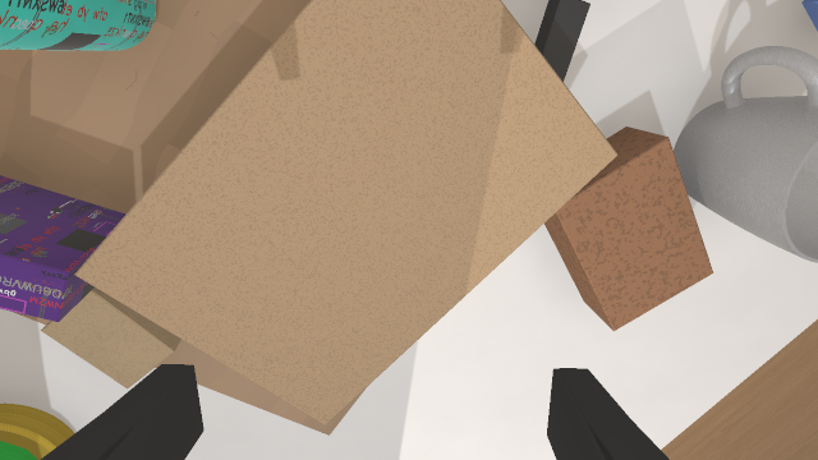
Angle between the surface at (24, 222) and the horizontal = 90°
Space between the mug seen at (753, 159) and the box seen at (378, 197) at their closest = 9.1 centimeters
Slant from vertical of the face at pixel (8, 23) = 0°
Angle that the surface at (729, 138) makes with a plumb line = 6°
